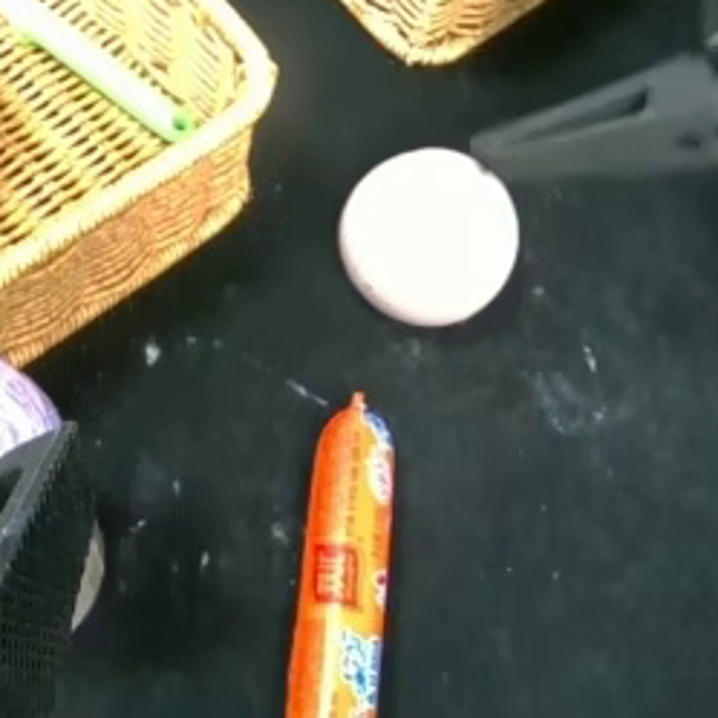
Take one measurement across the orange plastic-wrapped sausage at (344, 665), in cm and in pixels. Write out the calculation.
True size ≈ 2.8 cm
Edge pixels: (293, 660), (379, 669)
Apparent size = √((379 - 293)² + (669 - 660)²) = 86 px
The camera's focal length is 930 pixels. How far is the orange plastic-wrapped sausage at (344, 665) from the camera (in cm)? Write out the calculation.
Distance = focal length × true size / apparent size = 930 × 2.8 / 86 = 30.3 cm
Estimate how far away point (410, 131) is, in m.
0.402
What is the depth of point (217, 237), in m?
0.367
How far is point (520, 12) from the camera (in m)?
0.426
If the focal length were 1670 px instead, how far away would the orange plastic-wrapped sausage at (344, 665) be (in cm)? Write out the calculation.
Distance = focal length × true size / apparent size = 1670 × 2.8 / 86 = 54.4 cm
